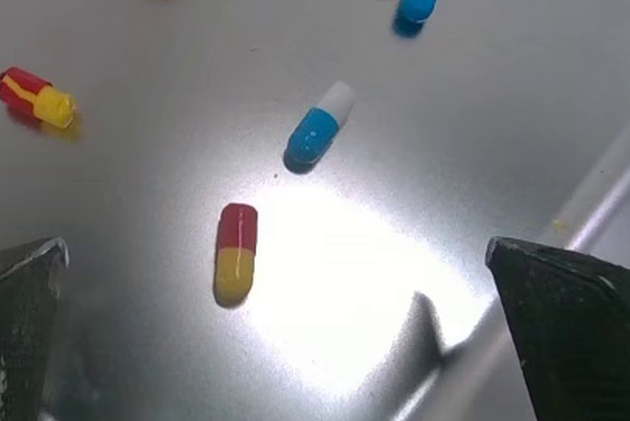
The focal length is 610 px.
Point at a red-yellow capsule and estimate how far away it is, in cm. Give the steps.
Location: (236, 224)
Edges: (230, 305), (240, 203)
Size in the image = √((240 - 230)² + (305 - 203)²) = 102 px
Physical size ≈ 2.1 cm
Distance from the camera = focal length × physical size / size in the image = 610 × 2.1 / 102 = 12.6 cm
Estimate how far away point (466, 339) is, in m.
0.12
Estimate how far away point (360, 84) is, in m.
0.14
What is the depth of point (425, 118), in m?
0.14
